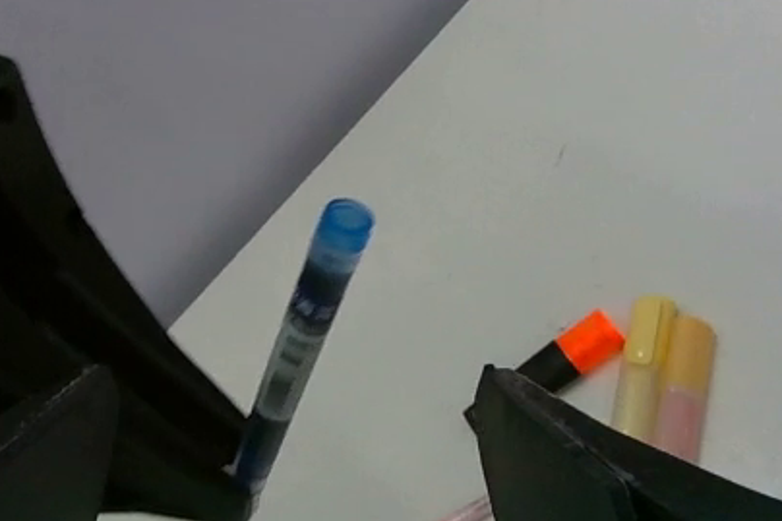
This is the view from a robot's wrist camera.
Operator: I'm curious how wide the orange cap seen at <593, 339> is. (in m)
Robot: I'd put it at 0.032 meters.
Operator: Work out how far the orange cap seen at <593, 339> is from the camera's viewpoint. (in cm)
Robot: 44.7 centimeters.
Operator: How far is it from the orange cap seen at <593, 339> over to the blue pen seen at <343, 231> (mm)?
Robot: Somewhere around 362 millimeters.
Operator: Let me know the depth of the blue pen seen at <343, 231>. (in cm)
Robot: The blue pen seen at <343, 231> sits about 13.0 centimeters away.
